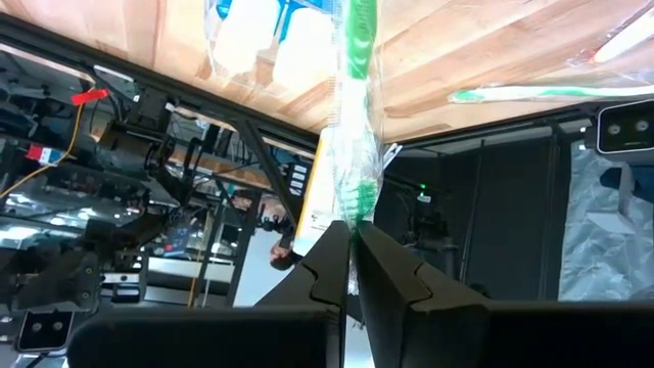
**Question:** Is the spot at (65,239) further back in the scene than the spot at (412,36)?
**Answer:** Yes.

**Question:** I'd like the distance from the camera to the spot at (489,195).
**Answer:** About 245.3 centimetres.

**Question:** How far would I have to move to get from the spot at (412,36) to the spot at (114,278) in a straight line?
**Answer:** About 37.1 centimetres.

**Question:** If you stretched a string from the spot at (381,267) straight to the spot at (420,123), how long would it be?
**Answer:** About 40.6 centimetres.

